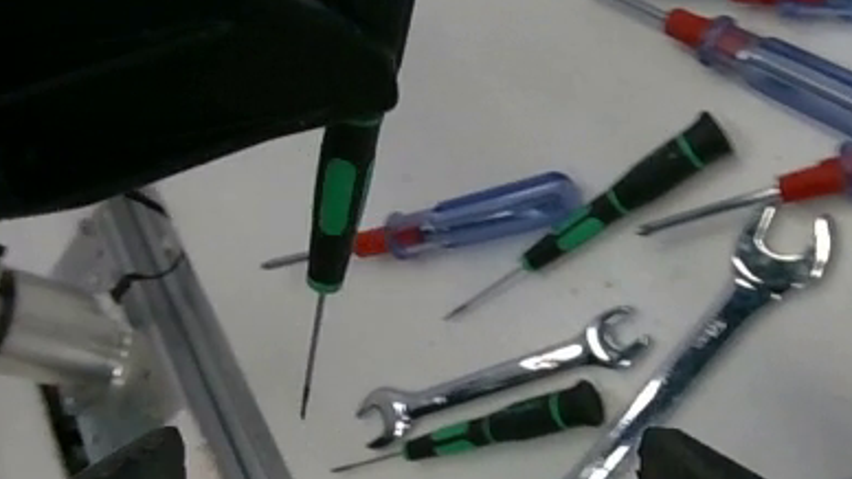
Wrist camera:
**On a round trip from its current spot to the wrench located at 598,348 and back, does the gripper's outbound leg head left in the camera view? Return JSON.**
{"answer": "no"}

**To tow the wrench located at 598,348 toward the nearer side edge of the picture, do you pull it left? Return JSON.**
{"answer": "no"}

